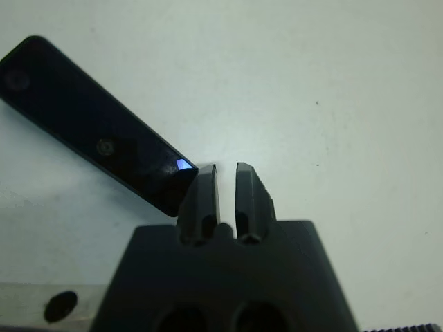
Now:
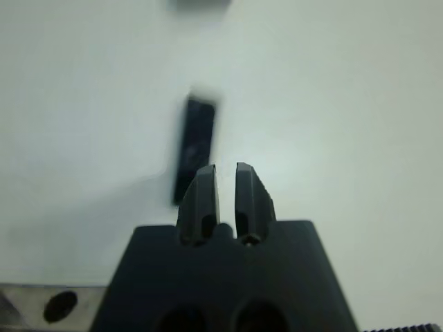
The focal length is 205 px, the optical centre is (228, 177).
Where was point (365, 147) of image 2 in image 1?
[319, 157]
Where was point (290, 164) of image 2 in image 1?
hidden
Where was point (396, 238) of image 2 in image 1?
[347, 269]
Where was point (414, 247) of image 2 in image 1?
[365, 277]
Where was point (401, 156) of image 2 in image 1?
[362, 169]
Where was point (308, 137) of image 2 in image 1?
[237, 140]
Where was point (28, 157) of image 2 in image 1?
out of view
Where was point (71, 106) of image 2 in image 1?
out of view
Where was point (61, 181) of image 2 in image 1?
out of view
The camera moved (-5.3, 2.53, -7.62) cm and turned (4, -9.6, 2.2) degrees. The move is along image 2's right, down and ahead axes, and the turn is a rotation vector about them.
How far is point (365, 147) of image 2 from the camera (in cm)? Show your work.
Match in image 1: (319, 157)
Lens distortion: small
With the camera's turn undone = (319, 157) rotated by (-4, 9.6, -2.2) degrees = (363, 166)
Shift in y = 166 - 147 = 19 px
Pixels from centre = 166 - 177 = -11 px
Depth = (focal length · move down - pixels from centre · move ahead) / shift = (205 · 2.53 - (-11) · (-7.62)) / 19 = (518.65 - 83.82) / 19 = 434.83 / 19 = 22.9 cm
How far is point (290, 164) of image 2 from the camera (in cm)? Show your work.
Match in image 1: hidden, so can't triangulate
Depth ≈ 20.2 cm
